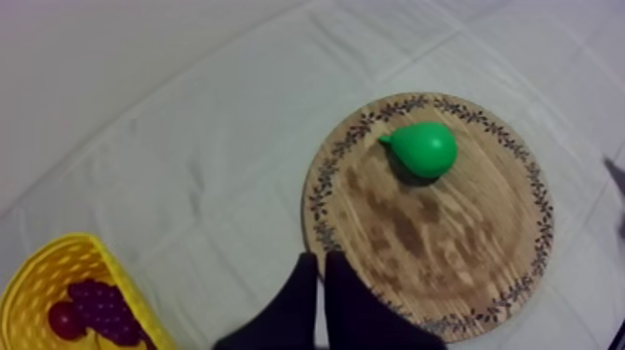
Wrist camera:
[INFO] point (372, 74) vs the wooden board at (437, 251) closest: wooden board at (437, 251)
